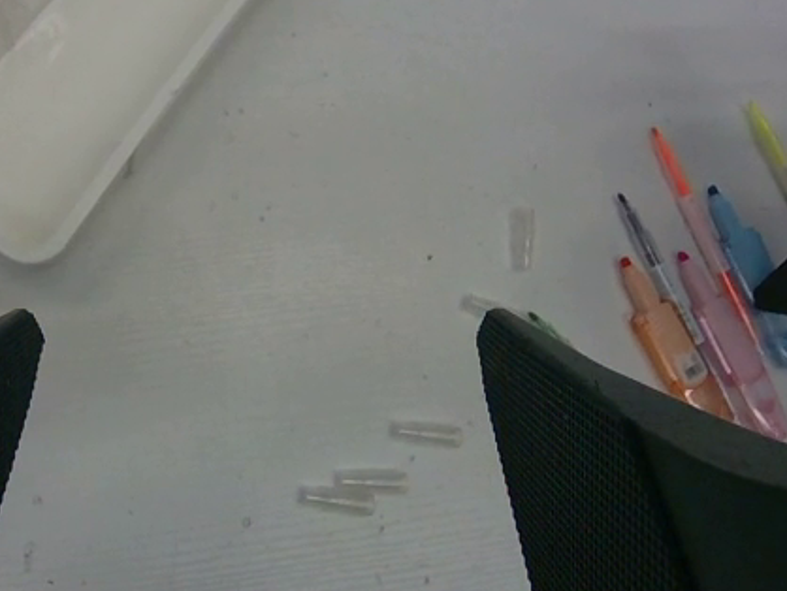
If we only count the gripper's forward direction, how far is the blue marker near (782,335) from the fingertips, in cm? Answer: 15.4 cm.
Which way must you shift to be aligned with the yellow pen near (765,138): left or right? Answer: Right.
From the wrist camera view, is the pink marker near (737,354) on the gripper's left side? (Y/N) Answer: N.
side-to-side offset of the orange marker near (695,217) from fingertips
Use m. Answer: Right 0.249 m.
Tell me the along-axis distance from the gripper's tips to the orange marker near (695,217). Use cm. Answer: 21.4 cm.
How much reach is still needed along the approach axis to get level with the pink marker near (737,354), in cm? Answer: 13.9 cm.
